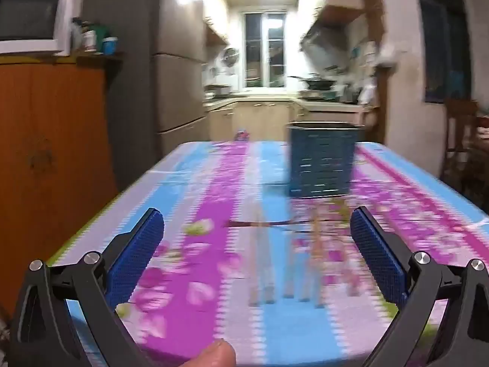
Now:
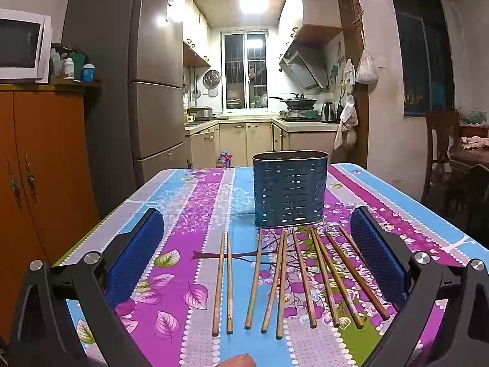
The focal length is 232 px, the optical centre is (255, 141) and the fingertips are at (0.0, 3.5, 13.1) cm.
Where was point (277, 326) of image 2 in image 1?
[316, 295]
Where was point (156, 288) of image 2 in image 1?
[189, 257]
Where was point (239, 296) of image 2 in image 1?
[275, 264]
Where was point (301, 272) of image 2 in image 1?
[337, 241]
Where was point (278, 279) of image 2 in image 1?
[313, 247]
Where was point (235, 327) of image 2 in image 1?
[273, 297]
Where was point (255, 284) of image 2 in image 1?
[291, 252]
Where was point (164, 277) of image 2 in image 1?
[196, 246]
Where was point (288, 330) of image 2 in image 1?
[328, 298]
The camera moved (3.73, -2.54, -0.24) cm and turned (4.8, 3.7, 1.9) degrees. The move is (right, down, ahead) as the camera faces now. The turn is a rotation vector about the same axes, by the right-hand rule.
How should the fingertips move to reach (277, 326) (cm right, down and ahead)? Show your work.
In image 1: (316, 295)
Lens distortion: too large to triangulate
Depth by eye ≈ 20.2 cm
Right of the camera ≈ 2.5 cm
Down from the camera ≈ 21.1 cm
From the fingertips = (right, down, depth) - fingertips = (2.5, 21.1, 20.2) - (0.0, 3.5, 13.1) = (2.5, 17.6, 7.1) cm
Between the fingers? no
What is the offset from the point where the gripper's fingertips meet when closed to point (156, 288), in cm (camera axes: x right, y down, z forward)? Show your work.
In image 1: (189, 257)
Lens distortion: too large to triangulate
Depth by eye ≈ 25.7 cm
Right of the camera ≈ -14.0 cm
Down from the camera ≈ 20.8 cm
From the fingertips = (right, down, depth) - fingertips = (-14.0, 20.8, 25.7) - (0.0, 3.5, 13.1) = (-14.0, 17.3, 12.6) cm
Between the fingers? no
